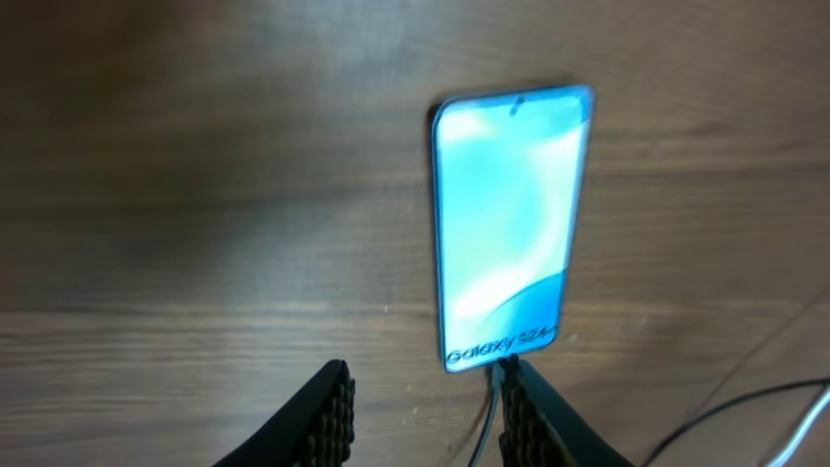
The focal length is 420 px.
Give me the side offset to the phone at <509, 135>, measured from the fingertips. 41 millimetres right or so.
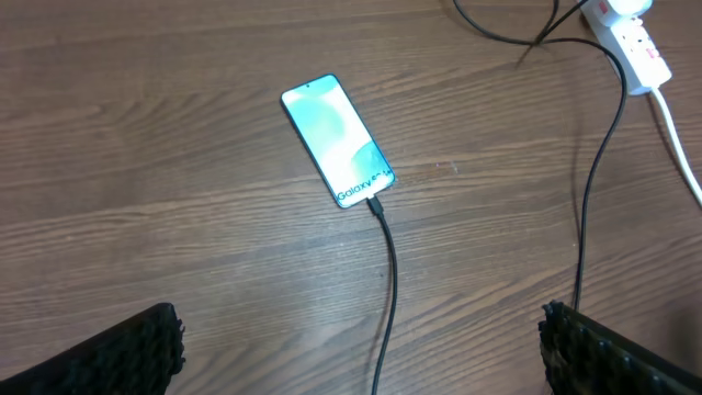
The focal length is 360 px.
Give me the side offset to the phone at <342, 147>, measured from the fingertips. 11 millimetres left or so.
